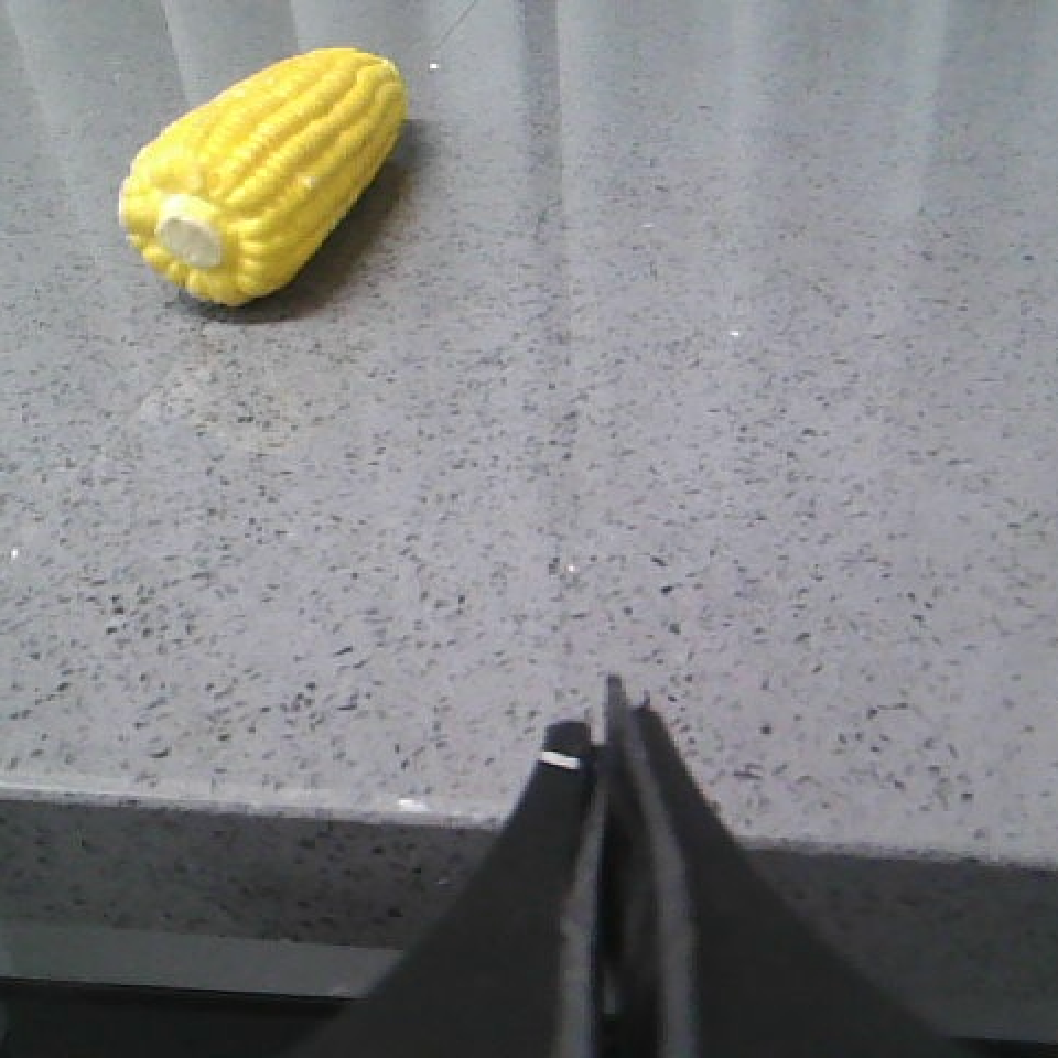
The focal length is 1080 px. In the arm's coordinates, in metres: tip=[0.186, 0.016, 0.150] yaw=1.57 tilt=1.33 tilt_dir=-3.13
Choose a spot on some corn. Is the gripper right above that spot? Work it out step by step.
Corn: pixel (247, 181)
Going straight down, the gripper lands at: (638, 1033)
Offset right in the picture ~ -0.093 m
Offset up in the picture ~ 0.209 m
Picture right, in the arm's axes = (cos(yaw), sin(yaw)) = (cos(1.57), sin(1.57)) = (0.001, 1.000)
Picture up, in the arm's axes = (-sin(yaw), cos(yaw)) = (-1.000, 0.001)
Move = offset right * picture right + offset up * picture up = -0.093 * (0.001, 1.000) + 0.209 * (-1.000, 0.001) = (-0.209, -0.093) m
Goal = tip + move = (0.186, 0.016) + (-0.209, -0.093) = (-0.023, -0.077) m
Distance to move = sqrt((-0.209)**2 + (-0.093)**2) = 0.229 m
Lined up (within 0.02 m)? 0.229 >= 0.02, so no
